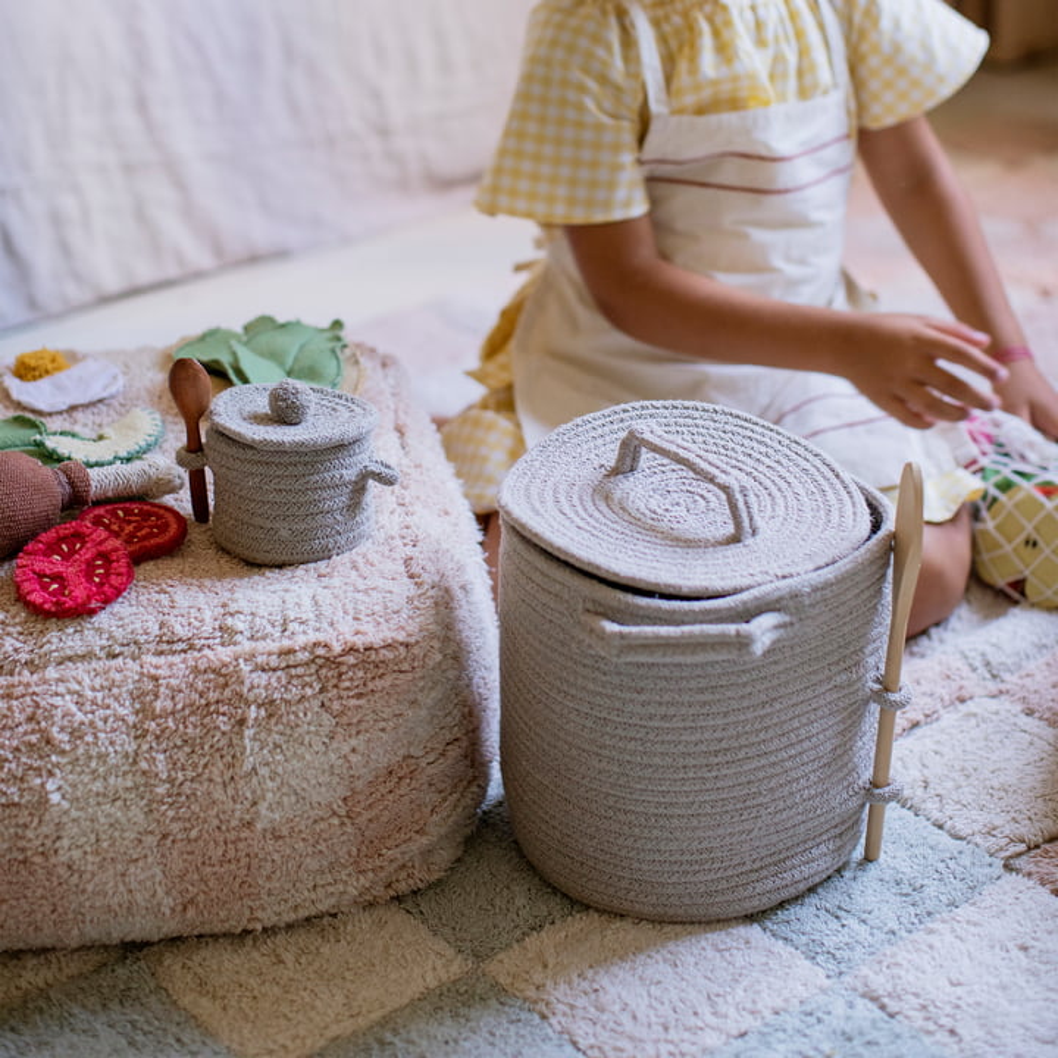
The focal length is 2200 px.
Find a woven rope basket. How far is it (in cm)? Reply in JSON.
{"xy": [689, 657], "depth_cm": 149.5}
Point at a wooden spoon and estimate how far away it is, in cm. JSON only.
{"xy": [897, 634], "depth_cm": 159.5}
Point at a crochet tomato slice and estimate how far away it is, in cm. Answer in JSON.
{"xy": [72, 570], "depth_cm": 160.5}
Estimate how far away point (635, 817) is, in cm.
158.7
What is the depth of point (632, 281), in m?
1.971
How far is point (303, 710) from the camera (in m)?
1.561
